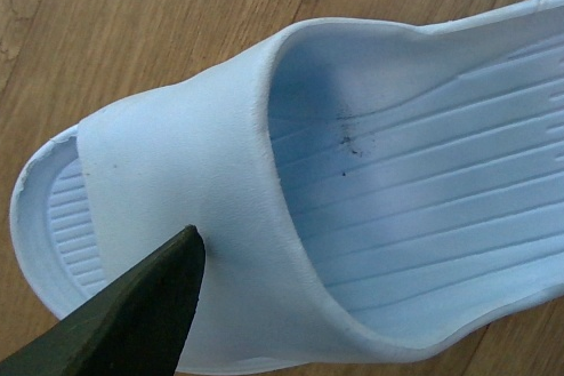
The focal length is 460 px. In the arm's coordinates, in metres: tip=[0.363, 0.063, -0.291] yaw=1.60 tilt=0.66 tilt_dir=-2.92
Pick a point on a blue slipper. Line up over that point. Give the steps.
Blue slipper: pixel (435, 174)
Going straight down, the gripper lands at: (387, 229)
Gap right in the image: about 0.015 m
Gap up in the image: about 0.018 m
Image right, in the arm's axes = (cos(yaw), sin(yaw)) = (cos(1.60), sin(1.60)) = (-0.029, 1.000)
Image up, in the arm's axes = (-sin(yaw), cos(yaw)) = (-1.000, -0.029)
Move = gap right * image right + gap up * image up = 0.015 * (-0.029, 1.000) + 0.018 * (-1.000, -0.029) = (-0.018, 0.014) m
New position = tip + move = (0.363, 0.063) + (-0.018, 0.014) = (0.345, 0.077) m
Length of the move = sqrt((-0.018)^2 + 0.014^2) = 0.023 m
Already lined up (within 0.02 m)? 0.023 >= 0.02, so no
